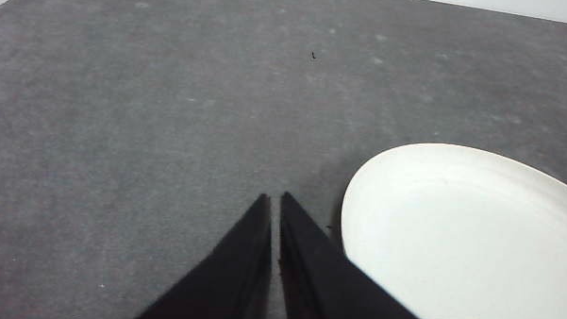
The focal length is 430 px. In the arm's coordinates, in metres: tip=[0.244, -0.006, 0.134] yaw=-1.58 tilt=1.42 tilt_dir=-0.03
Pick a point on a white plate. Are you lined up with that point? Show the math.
White plate: at (458, 235)
Going straight down, the gripper lands: below the image
Gap right in the image: about 0.139 m
Gap up in the image: about 0.116 m
Image right, in the arm's axes = (cos(yaw), sin(yaw)) = (cos(-1.58), sin(-1.58)) = (-0.009, -1.000)
Image up, in the arm's axes = (-sin(yaw), cos(yaw)) = (1.000, -0.009)
Move = gap right * image right + gap up * image up = 0.139 * (-0.009, -1.000) + 0.116 * (1.000, -0.009) = (0.115, -0.140) m
New position = tip + move = (0.244, -0.006) + (0.115, -0.140) = (0.359, -0.146) m
Distance to move = sqrt(0.115^2 + (-0.140)^2) = 0.181 m
Lined up (within 0.02 m)? 0.181 >= 0.02, so no
